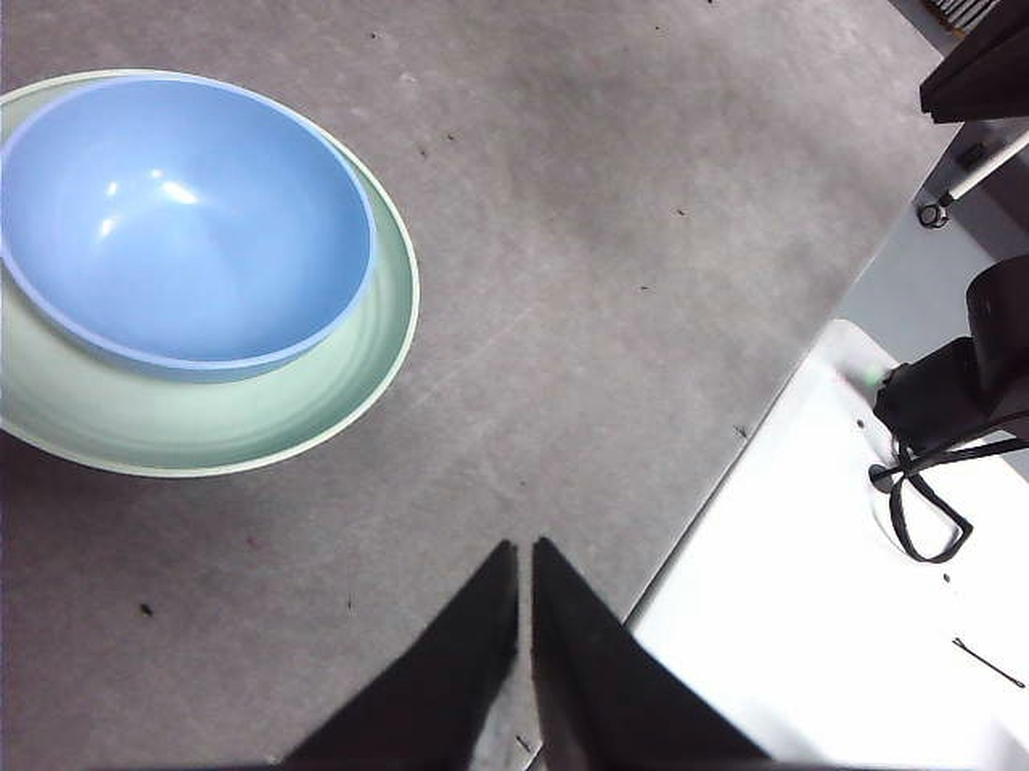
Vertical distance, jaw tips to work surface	20.0 cm
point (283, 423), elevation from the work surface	4.3 cm
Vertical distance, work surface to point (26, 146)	7.1 cm
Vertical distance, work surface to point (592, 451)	0.0 cm
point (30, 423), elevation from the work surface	5.1 cm
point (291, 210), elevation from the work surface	4.7 cm
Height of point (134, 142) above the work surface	5.5 cm
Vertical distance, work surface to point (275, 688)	0.0 cm
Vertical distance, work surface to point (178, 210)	3.2 cm
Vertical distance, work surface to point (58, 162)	5.9 cm
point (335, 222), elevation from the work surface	5.8 cm
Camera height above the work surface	31.2 cm
